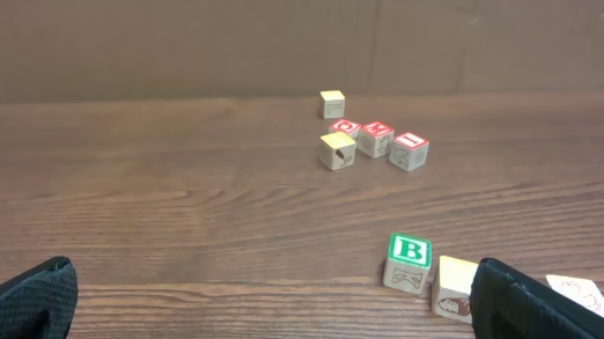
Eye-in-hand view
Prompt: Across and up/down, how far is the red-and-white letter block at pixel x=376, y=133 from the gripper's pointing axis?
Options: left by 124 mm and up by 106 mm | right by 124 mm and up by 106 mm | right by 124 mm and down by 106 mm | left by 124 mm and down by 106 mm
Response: right by 124 mm and down by 106 mm

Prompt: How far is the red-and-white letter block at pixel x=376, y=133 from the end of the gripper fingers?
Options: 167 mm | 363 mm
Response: 363 mm

